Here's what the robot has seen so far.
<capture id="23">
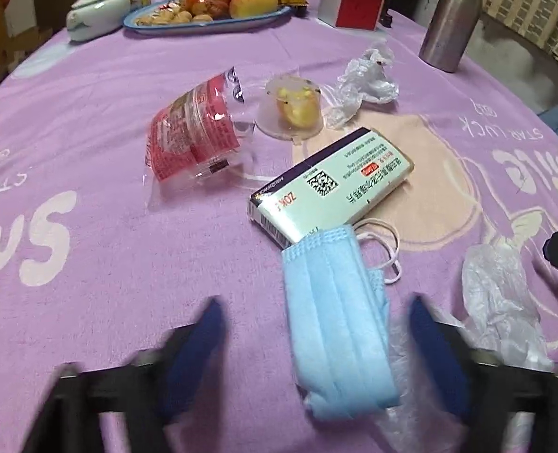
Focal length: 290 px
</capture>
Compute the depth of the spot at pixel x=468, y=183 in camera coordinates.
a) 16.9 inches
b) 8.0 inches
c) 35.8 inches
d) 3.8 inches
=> b
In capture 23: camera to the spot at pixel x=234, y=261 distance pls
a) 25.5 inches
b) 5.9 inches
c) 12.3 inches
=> b
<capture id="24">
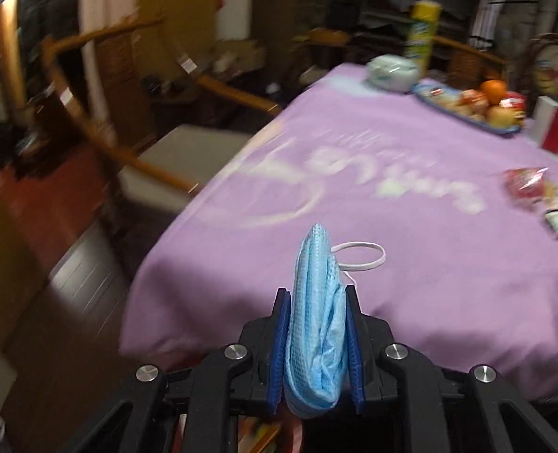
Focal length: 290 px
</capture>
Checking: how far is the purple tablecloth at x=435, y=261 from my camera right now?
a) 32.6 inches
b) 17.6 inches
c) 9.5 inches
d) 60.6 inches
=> c
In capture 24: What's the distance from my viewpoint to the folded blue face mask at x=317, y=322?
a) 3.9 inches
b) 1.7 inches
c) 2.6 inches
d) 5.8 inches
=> a
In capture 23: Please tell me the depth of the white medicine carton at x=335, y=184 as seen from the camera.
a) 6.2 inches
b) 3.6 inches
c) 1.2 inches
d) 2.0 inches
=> a
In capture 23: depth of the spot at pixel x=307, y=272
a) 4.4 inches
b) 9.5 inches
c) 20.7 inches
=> a
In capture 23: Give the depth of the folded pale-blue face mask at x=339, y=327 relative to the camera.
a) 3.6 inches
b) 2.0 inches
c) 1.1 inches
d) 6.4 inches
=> a
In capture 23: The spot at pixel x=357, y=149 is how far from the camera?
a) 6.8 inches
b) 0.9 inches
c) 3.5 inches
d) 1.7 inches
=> a
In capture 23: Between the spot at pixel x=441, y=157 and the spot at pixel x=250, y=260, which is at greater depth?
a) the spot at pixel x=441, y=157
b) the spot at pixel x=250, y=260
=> a
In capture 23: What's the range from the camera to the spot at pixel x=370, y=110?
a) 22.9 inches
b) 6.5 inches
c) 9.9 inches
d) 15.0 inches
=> c
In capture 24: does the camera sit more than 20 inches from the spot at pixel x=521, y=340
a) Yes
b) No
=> b
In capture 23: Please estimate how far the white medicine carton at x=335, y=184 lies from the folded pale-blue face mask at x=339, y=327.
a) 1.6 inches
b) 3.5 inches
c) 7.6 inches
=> b
